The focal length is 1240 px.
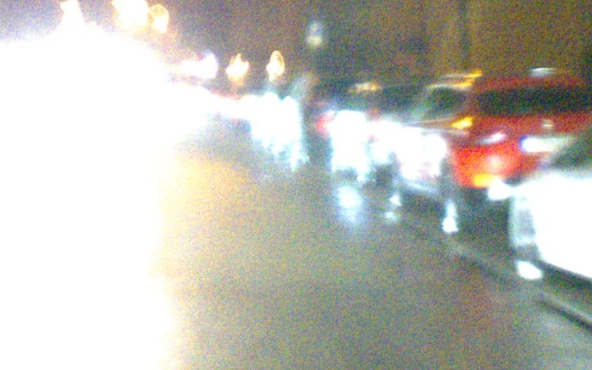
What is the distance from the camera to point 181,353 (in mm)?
7192

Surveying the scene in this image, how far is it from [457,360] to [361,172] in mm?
11613

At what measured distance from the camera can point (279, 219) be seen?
46.2ft

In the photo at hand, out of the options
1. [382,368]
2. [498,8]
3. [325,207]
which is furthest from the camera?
[498,8]

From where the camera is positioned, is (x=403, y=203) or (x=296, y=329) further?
(x=403, y=203)

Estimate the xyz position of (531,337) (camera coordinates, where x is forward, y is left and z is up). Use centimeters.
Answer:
(791, -147, -90)

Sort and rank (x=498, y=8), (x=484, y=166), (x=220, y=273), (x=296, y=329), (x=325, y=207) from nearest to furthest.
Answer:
(x=296, y=329)
(x=220, y=273)
(x=484, y=166)
(x=325, y=207)
(x=498, y=8)

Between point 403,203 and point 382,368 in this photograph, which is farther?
point 403,203

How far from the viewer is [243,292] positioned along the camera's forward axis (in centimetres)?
936

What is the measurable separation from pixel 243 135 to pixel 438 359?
3224 centimetres

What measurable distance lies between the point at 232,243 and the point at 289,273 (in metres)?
1.78

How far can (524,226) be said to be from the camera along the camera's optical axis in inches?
416

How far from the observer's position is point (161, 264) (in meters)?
10.8

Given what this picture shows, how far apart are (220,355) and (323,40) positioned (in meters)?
32.0

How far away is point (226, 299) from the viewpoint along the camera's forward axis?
897 cm

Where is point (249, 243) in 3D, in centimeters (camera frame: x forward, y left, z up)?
(1203, 45, -54)

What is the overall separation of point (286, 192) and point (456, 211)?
4694mm

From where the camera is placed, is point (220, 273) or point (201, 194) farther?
point (201, 194)

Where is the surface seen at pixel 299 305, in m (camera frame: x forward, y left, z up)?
(8.74, -0.02, -0.80)

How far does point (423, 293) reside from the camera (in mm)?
9437

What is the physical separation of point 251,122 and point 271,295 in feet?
99.6

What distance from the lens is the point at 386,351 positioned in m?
7.40

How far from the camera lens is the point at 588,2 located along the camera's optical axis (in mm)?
42574
